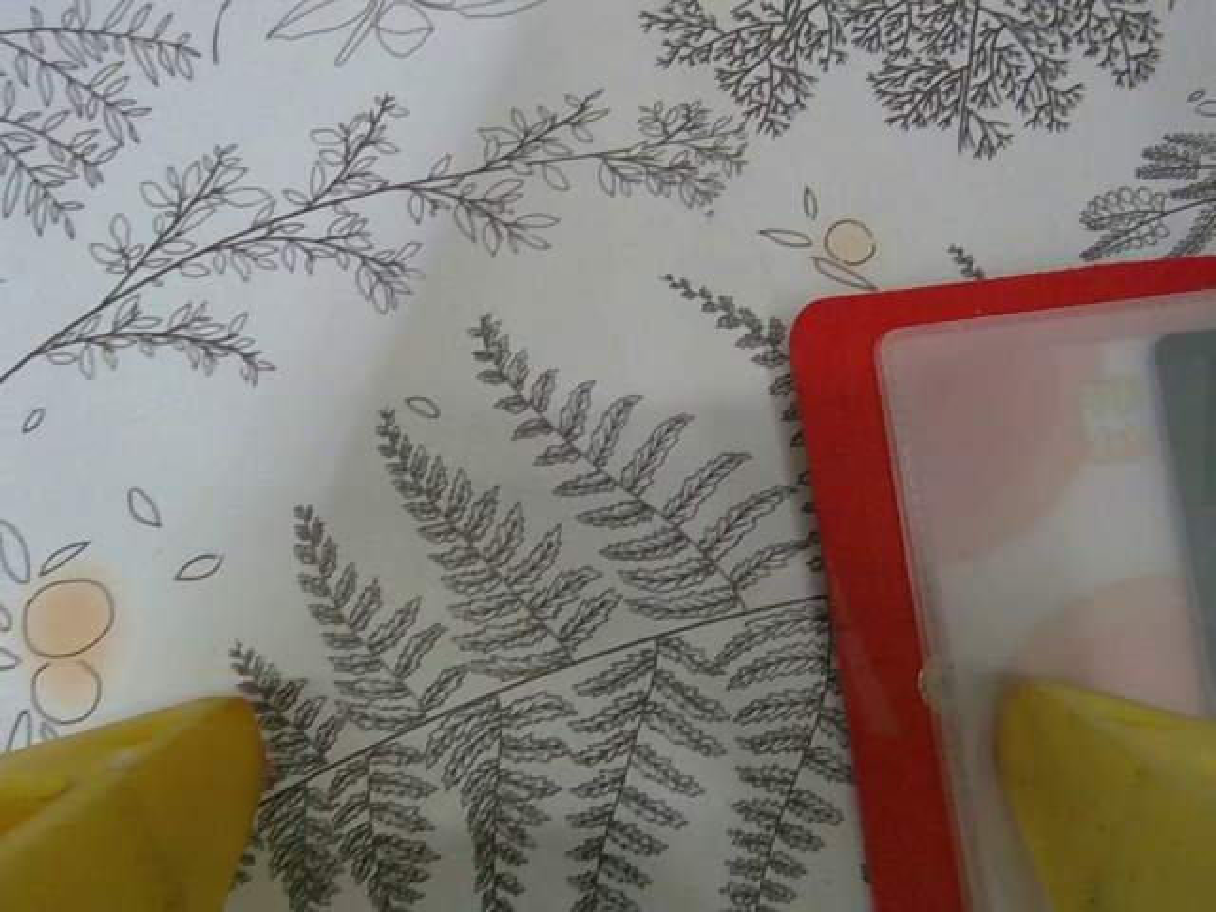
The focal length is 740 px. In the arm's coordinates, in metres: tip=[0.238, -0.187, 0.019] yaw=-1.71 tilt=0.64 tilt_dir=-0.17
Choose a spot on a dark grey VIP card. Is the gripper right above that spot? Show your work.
Dark grey VIP card: pixel (1184, 356)
Spot straight below the gripper: (627, 719)
Gap right in the image ≈ 0.076 m
Gap up in the image ≈ 0.046 m
Image right, in the arm's axes = (cos(yaw), sin(yaw)) = (cos(-1.71), sin(-1.71)) = (-0.139, -0.990)
Image up, in the arm's axes = (-sin(yaw), cos(yaw)) = (0.990, -0.139)
Move = gap right * image right + gap up * image up = 0.076 * (-0.139, -0.990) + 0.046 * (0.990, -0.139) = (0.035, -0.082) m
Goal = tip + move = (0.238, -0.187) + (0.035, -0.082) = (0.273, -0.269) m
Distance to move = sqrt(0.035^2 + (-0.082)^2) = 0.089 m
Lined up (within 0.02 m)? 0.089 >= 0.02, so no
